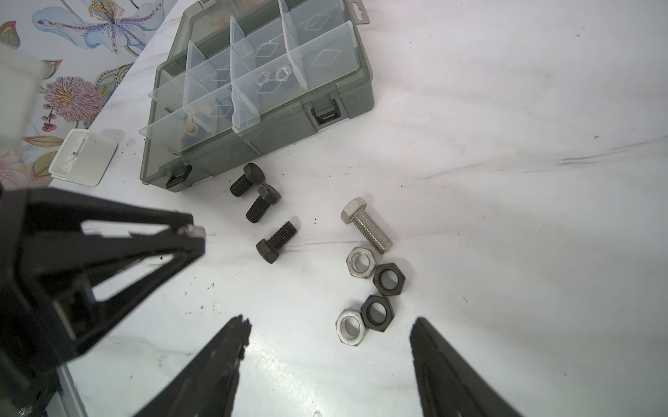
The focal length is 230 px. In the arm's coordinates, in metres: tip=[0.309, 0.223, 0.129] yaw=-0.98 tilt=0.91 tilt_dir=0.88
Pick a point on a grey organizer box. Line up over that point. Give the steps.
Grey organizer box: at (285, 122)
Going straight down, the gripper lands at: (367, 314)
Offset right in the picture ≈ -0.068 m
Offset up in the picture ≈ 0.172 m
Picture right, in the arm's axes = (cos(yaw), sin(yaw)) = (cos(-0.98), sin(-0.98)) = (0.557, -0.830)
Picture up, in the arm's axes = (-sin(yaw), cos(yaw)) = (0.830, 0.557)
Move = offset right × picture right + offset up × picture up = -0.068 × (0.557, -0.830) + 0.172 × (0.830, 0.557) = (0.105, 0.152) m
Target = tip + move = (0.309, 0.223) + (0.105, 0.152) = (0.414, 0.375) m
Length of the move = √(0.105² + 0.152²) = 0.185 m
Lined up before moving (within 0.02 m)? 0.185 ≥ 0.02, so no
